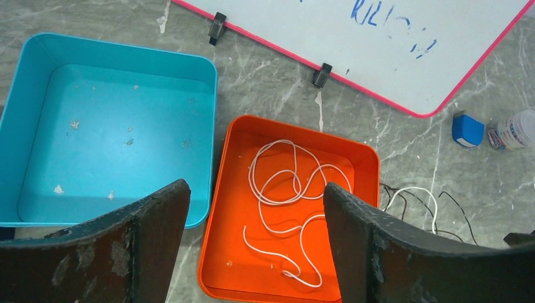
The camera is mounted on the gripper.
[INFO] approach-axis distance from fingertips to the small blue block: 23 centimeters
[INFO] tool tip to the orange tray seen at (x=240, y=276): 20 centimeters
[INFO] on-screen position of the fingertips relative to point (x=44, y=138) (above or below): below
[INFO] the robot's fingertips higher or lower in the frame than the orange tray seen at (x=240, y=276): higher
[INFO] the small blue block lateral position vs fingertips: 32 centimeters to the right
